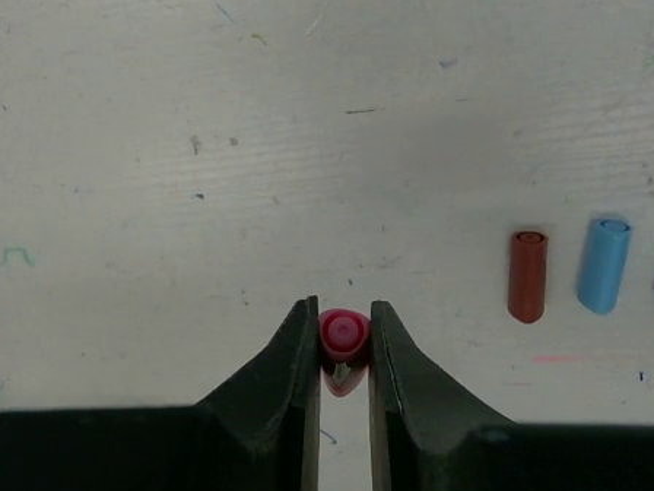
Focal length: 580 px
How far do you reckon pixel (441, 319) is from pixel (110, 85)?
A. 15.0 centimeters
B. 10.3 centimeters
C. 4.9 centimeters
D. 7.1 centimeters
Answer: A.
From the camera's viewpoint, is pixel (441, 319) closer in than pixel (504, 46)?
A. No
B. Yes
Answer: A.
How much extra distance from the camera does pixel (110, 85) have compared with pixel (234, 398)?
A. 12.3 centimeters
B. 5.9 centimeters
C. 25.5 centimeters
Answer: A.
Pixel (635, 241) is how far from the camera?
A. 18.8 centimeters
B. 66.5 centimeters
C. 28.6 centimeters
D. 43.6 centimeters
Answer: A.
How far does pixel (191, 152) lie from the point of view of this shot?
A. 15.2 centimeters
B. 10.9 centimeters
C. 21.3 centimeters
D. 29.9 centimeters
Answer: C.
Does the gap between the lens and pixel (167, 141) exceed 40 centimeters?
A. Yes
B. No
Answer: B.
